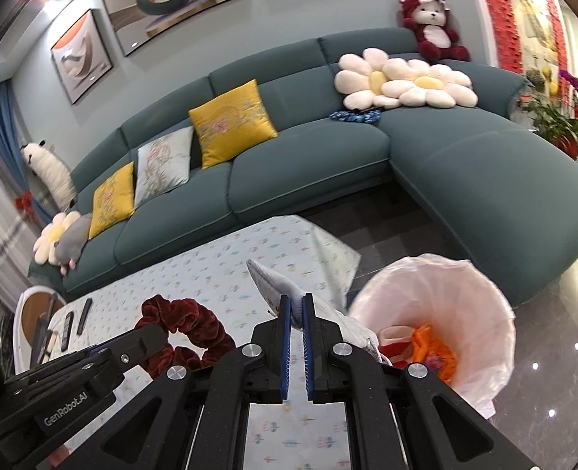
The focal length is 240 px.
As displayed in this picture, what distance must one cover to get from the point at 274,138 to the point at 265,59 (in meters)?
0.591

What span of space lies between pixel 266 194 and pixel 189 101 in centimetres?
92.8

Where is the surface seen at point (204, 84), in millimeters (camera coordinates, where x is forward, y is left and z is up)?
(1240, 532, 943)

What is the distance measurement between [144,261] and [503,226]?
1367 mm

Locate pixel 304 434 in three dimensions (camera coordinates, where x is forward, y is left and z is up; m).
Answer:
(0.234, -0.018, -0.257)

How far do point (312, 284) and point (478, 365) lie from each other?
0.331 metres

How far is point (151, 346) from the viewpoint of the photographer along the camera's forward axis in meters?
0.116

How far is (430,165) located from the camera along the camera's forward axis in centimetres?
64.9

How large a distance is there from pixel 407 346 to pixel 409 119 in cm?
92.1

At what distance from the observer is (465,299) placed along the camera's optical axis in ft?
1.050

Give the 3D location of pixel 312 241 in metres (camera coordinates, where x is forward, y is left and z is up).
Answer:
(0.506, -0.050, -0.013)

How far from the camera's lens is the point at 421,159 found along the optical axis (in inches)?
27.32

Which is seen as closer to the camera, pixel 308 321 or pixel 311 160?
pixel 308 321

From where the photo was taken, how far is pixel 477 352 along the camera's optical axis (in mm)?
280

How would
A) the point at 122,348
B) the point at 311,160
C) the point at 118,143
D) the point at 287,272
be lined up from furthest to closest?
1. the point at 118,143
2. the point at 311,160
3. the point at 287,272
4. the point at 122,348

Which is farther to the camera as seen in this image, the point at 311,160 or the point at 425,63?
the point at 425,63

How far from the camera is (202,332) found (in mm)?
142

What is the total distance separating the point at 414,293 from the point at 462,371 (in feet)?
0.637

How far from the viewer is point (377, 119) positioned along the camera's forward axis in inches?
39.50

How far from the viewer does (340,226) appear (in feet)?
3.776

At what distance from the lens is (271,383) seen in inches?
2.53

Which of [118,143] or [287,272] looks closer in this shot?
[287,272]

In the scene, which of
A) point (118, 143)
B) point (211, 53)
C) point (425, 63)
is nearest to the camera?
point (425, 63)
